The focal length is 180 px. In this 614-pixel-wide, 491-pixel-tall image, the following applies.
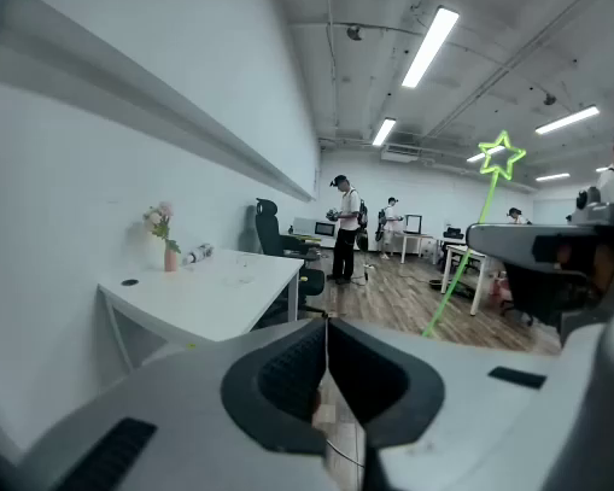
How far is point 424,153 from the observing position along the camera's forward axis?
4244 millimetres

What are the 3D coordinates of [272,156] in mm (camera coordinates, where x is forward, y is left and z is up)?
(1584, 342, 836)

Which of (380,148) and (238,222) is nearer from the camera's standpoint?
(238,222)

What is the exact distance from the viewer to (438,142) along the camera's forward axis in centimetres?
399.9

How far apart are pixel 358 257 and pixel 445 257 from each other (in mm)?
2207

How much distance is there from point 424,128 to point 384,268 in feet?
12.004

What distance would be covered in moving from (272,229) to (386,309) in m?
1.622

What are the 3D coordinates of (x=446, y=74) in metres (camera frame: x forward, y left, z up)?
(1.634, -2.186, 2.679)

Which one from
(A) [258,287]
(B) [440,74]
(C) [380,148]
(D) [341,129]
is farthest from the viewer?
(C) [380,148]

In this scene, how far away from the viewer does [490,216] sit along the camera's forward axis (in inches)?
158.34

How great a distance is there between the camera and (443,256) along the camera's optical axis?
3879 mm

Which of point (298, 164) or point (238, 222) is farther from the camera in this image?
point (298, 164)

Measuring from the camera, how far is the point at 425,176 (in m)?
4.659

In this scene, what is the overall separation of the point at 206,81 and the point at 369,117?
4.001m

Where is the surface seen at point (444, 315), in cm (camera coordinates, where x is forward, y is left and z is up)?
(179.6, -161.9, -88.7)

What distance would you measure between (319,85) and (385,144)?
2587 mm

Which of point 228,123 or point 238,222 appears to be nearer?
point 228,123

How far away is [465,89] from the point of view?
71.28 inches

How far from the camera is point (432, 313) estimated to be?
187.3 cm

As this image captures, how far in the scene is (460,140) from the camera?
361.4 centimetres

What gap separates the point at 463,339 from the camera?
4.322ft

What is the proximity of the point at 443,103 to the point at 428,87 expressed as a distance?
625 millimetres

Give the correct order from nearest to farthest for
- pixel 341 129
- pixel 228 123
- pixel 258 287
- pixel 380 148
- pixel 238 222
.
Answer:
pixel 258 287 < pixel 228 123 < pixel 238 222 < pixel 341 129 < pixel 380 148
